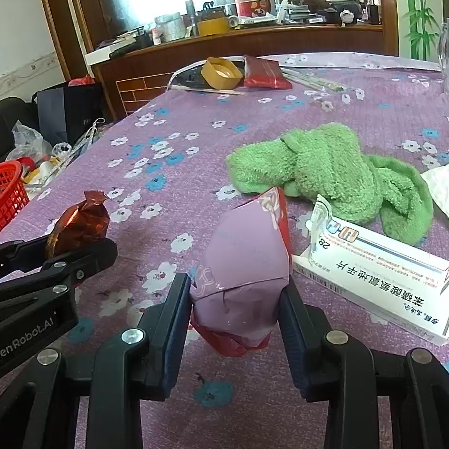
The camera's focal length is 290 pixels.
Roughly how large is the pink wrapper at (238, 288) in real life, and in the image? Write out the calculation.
Real span ≈ 7.7 cm
Edges: (219, 352), (268, 190)
Span in pixels = √((268 − 219)² + (352 − 190)²) = 169 px
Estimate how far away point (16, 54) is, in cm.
110.7
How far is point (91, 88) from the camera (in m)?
1.138
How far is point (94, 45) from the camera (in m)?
1.100
